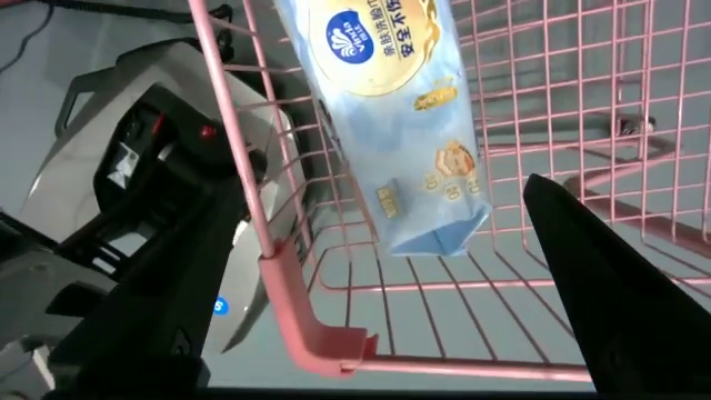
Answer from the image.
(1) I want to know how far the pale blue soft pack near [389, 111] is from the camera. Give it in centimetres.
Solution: 18.2 centimetres.
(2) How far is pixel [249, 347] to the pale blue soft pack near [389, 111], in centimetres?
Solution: 103.3 centimetres.
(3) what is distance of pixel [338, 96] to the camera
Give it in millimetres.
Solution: 180 millimetres.
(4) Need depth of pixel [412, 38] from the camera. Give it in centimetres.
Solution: 17.2 centimetres.
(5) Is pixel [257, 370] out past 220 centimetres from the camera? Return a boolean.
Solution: False
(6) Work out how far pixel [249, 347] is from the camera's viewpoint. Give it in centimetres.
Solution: 104.9 centimetres.
